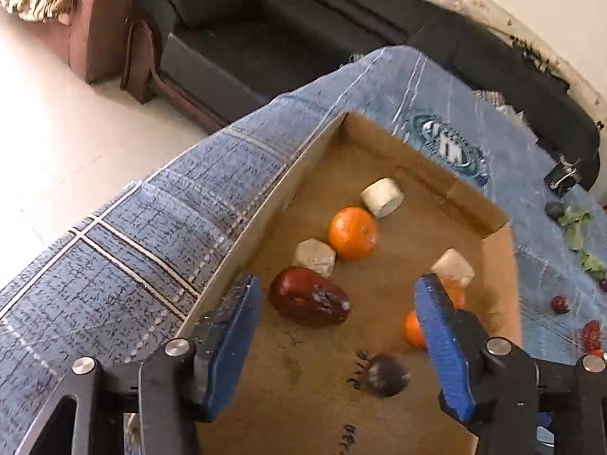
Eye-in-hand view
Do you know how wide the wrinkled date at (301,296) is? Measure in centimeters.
2.9 centimeters
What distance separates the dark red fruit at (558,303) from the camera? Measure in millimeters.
319 millimeters
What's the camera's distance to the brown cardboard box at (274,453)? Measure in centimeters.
12.9 centimeters
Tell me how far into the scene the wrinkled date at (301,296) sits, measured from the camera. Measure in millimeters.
172 millimeters
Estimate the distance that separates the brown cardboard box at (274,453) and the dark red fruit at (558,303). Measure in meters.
0.345 meters
